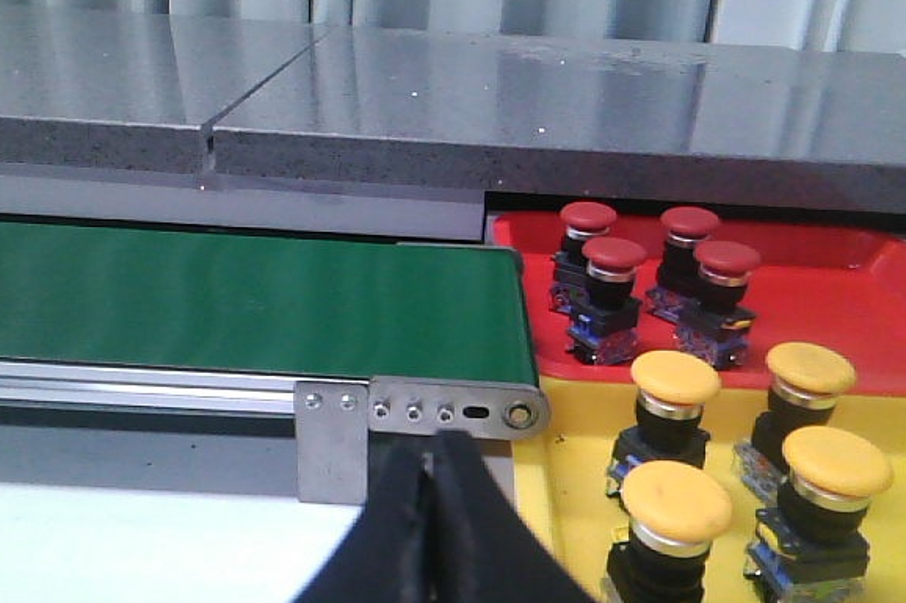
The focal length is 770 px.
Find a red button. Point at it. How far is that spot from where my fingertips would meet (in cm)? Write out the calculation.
Where the fingertips would meet: at (444, 495), depth: about 11.7 cm
Red button: at (583, 215), depth: about 51.7 cm
Ahead = object depth - fingertip depth = 51.7 - 11.7 = 40.0 cm
Right of the fingertips: about 10.4 cm
Down from the fingertips: about -7.8 cm
Total distance = sqrt(ahead^2 + right^2 + down^2) = sqrt(40.0^2 + 10.4^2 + (-7.8)^2) = 42.1 cm
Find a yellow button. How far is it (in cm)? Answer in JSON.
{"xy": [671, 497], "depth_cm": 27.4}
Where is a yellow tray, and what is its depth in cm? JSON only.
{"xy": [563, 505], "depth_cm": 37.6}
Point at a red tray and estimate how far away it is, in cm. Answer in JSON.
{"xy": [845, 290], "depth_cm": 60.1}
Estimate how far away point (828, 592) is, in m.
0.31
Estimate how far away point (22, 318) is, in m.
0.38
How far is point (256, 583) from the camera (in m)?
0.33
